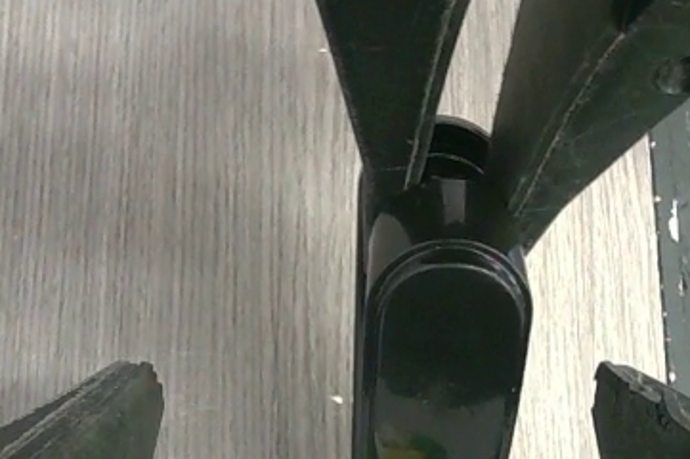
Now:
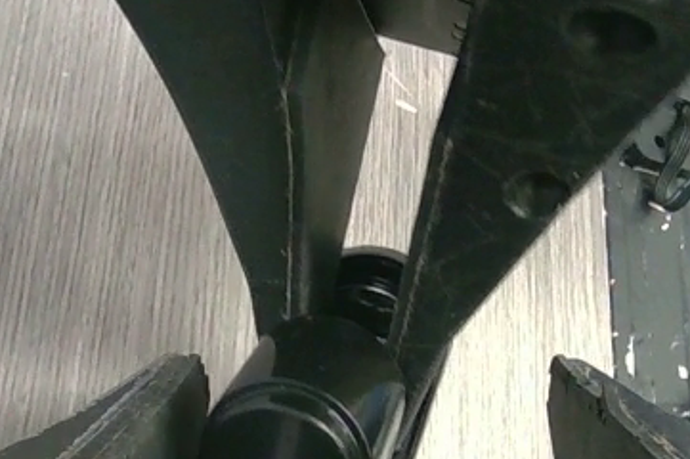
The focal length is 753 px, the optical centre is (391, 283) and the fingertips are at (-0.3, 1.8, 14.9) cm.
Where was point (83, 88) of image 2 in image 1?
out of view
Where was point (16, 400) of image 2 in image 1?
[48, 292]
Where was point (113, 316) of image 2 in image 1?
[136, 204]
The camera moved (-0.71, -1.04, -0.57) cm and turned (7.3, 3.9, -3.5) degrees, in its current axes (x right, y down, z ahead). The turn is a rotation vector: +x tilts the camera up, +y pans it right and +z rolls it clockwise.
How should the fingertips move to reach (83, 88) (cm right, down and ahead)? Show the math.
Same point in image 1: out of view, so can't triangulate
Depth by eye: about 23.9 cm
Right of the camera = (x - centre x) * depth / focal length = (83 - 391) * 23.9 / 753 = -9.8 cm
Down from the camera = (y - centre y) * depth / focal length = (88 - 283) * 23.9 / 753 = -6.2 cm
Offset = (right, down, depth) - fingertips = (-9.8, -6.2, 23.9) - (-0.3, 1.8, 14.9) = (-9.5, -8.0, 9.0) cm
If I closed now, would that point be between the fingertips? no
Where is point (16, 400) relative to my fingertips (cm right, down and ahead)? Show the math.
Same point in image 1: (48, 292)
Lens distortion: small
Corrected for the turn = (48, 292) rotated by (-7.3, -3.9, 3.5) degrees = (-22, 367)
Parallax in x = -22 - 16 = -38 px
Pixels from centre = -22 - 391 = -413 px
Depth = (focal length * move right - pixels from centre * move ahead) / parallax = (753 * (-0.71) - (-413) * (-0.57)) / (-38) = (-534.63 - 235.41) / (-38) = -770.04 / (-38) = 20.3 cm
Right of the camera = (x - centre x) * depth / focal length = (16 - 391) * 20.3 / 753 = -10.1 cm
Down from the camera = (y - centre y) * depth / focal length = (400 - 283) * 20.3 / 753 = 3.2 cm
Offset = (right, down, depth) - fingertips = (-10.1, 3.2, 20.3) - (-0.3, 1.8, 14.9) = (-9.8, 1.4, 5.4) cm
If I closed now, would that point be between the fingertips? no
